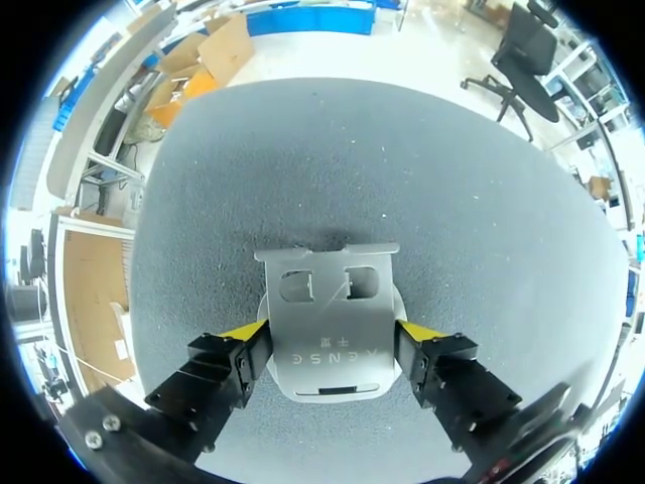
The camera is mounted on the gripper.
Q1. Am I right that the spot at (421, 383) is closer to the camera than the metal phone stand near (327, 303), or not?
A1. yes

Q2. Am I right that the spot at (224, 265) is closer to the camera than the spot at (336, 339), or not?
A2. no

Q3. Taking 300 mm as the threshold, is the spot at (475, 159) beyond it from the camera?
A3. no

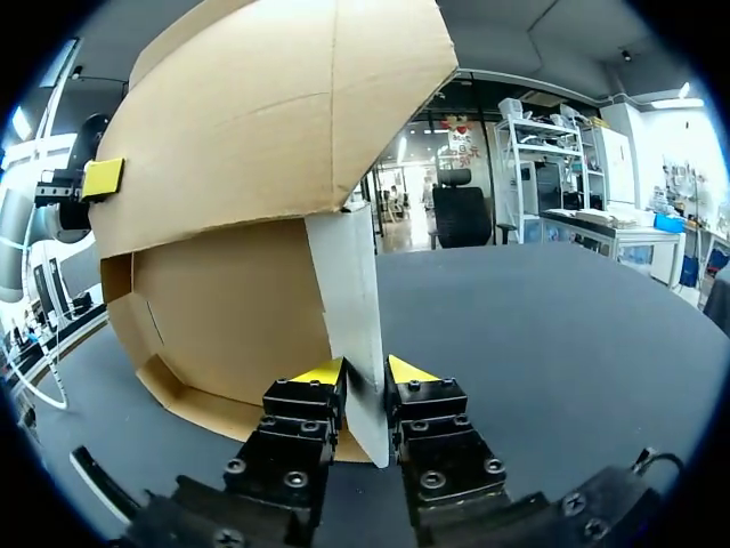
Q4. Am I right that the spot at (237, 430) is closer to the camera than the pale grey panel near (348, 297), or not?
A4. no

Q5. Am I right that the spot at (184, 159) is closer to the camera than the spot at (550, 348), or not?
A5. yes

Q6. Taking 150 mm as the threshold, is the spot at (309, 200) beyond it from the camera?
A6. no

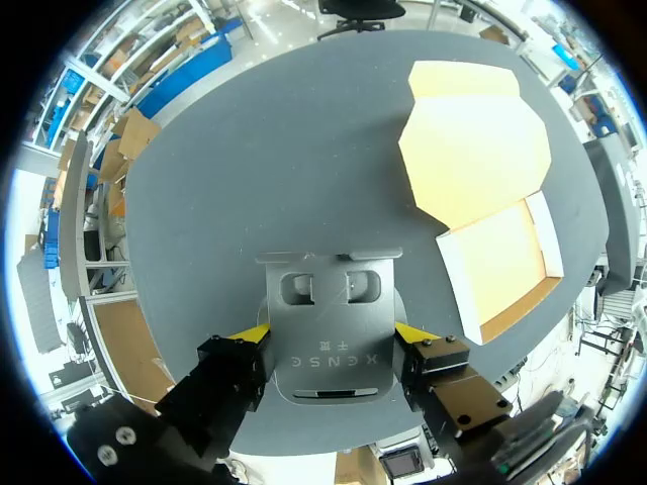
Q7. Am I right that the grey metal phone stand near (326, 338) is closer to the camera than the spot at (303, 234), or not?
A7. yes

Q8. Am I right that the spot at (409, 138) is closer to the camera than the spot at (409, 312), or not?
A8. yes

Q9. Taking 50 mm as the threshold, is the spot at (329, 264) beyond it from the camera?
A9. yes

